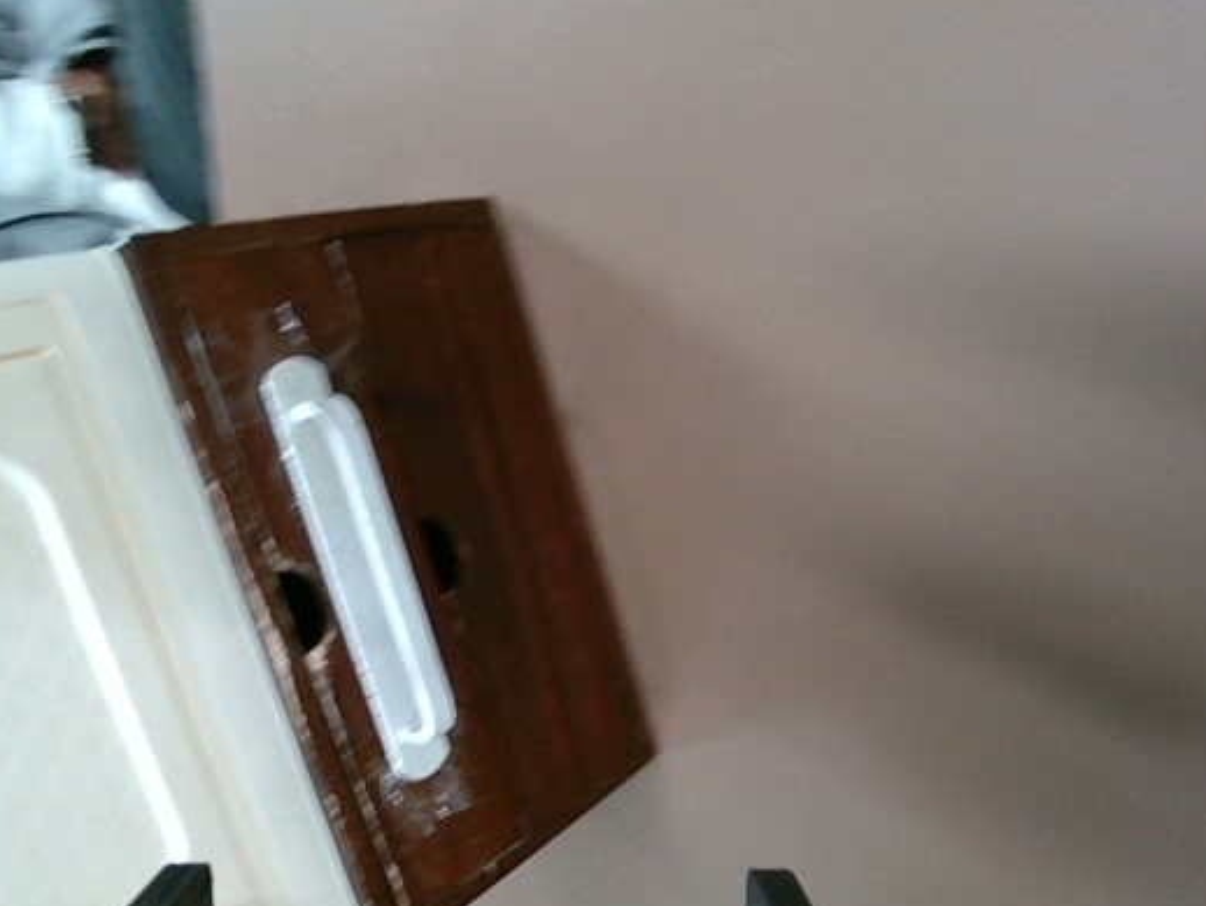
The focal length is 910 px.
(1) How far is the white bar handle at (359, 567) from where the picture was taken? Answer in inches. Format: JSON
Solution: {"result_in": 16.9}
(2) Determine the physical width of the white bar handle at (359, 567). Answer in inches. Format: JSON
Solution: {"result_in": 1.6}
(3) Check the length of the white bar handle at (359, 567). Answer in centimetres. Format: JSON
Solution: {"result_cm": 21.4}
